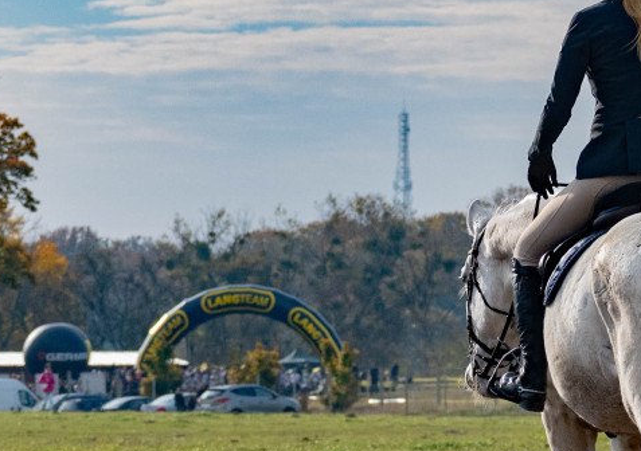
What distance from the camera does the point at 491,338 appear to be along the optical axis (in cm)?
737

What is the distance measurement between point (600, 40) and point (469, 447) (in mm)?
16037

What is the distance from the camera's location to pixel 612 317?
19.0 ft

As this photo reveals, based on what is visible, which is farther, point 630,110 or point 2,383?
point 2,383

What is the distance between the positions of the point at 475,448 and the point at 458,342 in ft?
163

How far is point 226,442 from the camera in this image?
24.7 meters

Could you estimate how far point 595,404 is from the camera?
6113mm

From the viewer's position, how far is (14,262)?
191 feet

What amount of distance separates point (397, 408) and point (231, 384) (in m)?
9.39

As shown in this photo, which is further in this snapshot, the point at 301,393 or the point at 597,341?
the point at 301,393

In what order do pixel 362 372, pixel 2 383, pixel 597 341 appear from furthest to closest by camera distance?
pixel 362 372 > pixel 2 383 > pixel 597 341

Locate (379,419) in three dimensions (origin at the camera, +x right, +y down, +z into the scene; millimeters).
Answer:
(1544, 5068, 37345)

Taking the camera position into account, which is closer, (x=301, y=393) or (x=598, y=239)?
(x=598, y=239)

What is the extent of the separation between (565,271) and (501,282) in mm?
1035

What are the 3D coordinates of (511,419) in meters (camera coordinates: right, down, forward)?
(4.77, 4.86, 35.78)

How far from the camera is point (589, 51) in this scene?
6357mm

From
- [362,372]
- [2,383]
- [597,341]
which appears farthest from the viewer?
[362,372]

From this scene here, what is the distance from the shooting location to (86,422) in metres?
34.1

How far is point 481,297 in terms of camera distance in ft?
24.2

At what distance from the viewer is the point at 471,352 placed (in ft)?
25.3

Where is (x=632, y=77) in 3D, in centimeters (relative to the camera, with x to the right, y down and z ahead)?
(136, -65, 632)

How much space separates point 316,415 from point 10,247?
67.6ft

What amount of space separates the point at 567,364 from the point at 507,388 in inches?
29.4
